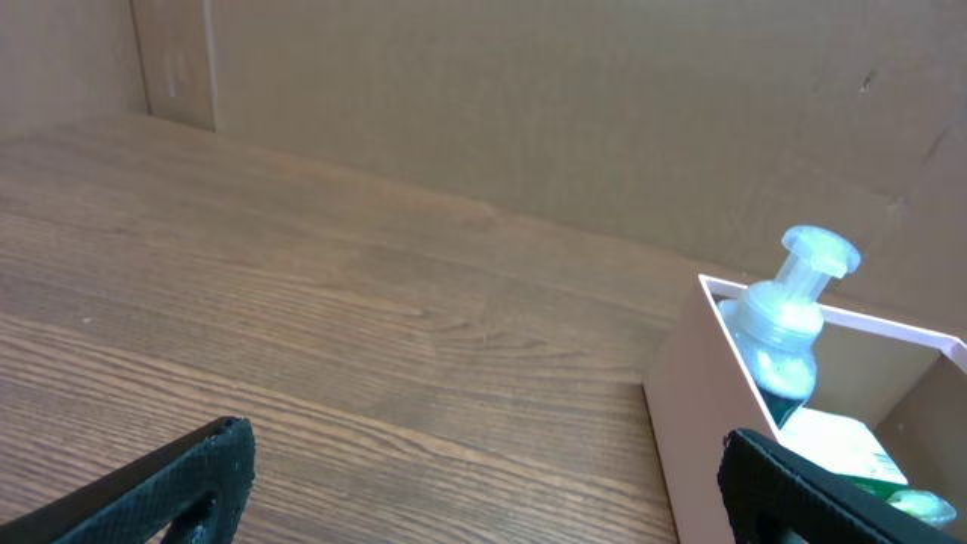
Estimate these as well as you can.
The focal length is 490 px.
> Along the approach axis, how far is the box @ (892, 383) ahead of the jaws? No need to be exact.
21 centimeters
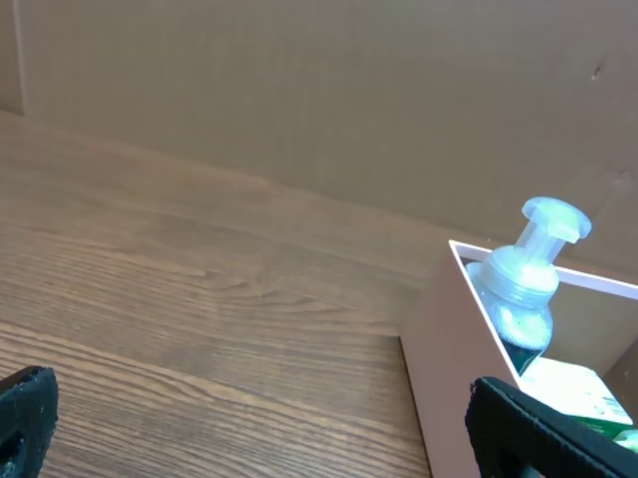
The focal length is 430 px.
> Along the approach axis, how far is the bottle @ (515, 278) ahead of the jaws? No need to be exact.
15 centimeters
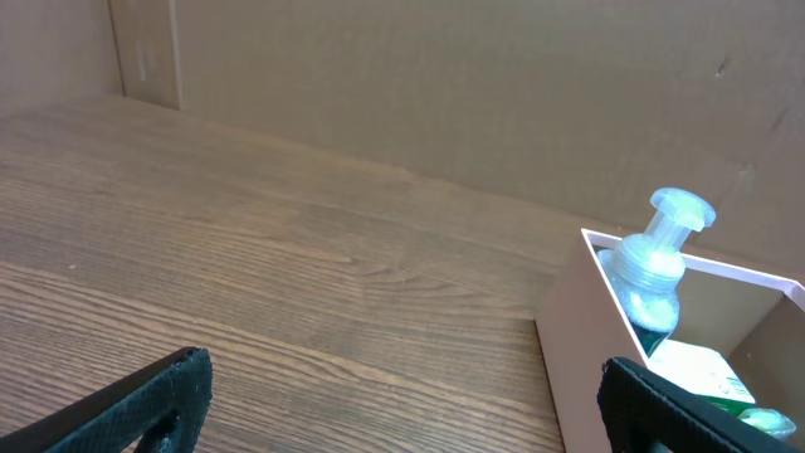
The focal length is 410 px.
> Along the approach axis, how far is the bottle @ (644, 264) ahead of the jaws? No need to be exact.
15 centimeters
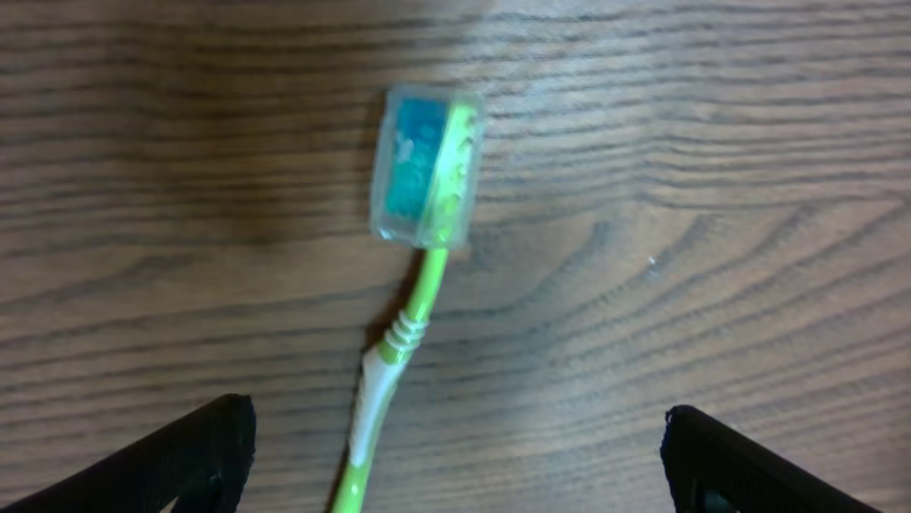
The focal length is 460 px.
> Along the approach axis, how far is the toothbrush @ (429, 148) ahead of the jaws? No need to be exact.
3 centimeters
